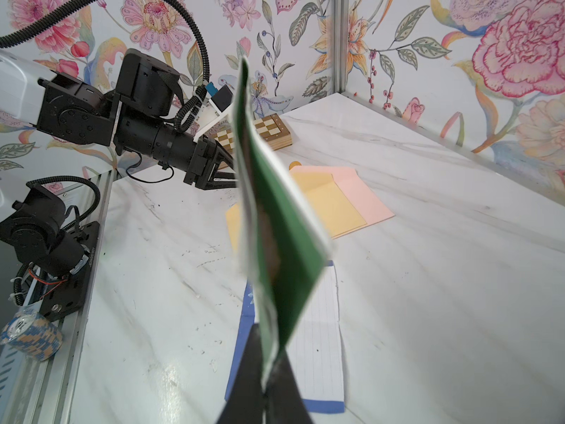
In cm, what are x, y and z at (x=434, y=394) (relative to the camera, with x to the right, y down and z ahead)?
(14.8, 16.7, 25.3)

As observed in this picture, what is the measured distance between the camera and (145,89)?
27.0 centimetres

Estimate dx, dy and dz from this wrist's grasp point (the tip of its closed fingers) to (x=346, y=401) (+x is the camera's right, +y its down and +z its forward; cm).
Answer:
(7.1, 13.3, 15.8)

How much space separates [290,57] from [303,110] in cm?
14.9

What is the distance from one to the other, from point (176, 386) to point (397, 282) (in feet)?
0.987

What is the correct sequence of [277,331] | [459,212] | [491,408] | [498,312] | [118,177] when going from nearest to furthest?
[277,331] → [491,408] → [498,312] → [459,212] → [118,177]

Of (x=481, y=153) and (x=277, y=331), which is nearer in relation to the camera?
(x=277, y=331)

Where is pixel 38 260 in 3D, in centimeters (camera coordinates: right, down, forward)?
(-39.7, 7.4, 35.4)

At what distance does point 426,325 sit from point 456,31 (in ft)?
1.548

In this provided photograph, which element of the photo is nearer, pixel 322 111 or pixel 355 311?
pixel 355 311

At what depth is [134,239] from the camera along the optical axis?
1.469 ft

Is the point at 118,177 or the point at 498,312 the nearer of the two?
the point at 498,312

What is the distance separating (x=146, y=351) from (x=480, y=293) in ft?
1.406

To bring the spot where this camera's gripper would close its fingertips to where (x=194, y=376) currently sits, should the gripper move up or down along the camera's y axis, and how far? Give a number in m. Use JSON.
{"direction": "down", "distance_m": 0.137}

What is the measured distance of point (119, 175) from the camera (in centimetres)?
64.0

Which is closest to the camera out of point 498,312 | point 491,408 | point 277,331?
point 277,331

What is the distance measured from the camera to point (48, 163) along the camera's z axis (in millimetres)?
575

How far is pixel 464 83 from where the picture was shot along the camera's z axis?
462 millimetres

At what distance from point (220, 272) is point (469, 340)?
1.043ft

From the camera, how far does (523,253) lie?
0.336m

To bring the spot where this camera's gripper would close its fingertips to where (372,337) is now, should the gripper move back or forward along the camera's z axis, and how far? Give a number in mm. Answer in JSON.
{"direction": "forward", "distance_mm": 194}

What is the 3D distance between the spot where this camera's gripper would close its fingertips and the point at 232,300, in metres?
0.262

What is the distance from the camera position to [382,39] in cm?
58.5

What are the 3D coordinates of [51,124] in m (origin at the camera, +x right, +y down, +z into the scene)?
(-0.262, -0.093, 0.244)

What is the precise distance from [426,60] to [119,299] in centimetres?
71.8

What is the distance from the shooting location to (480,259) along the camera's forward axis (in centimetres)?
33.6

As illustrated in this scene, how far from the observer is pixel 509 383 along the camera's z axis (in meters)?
0.253
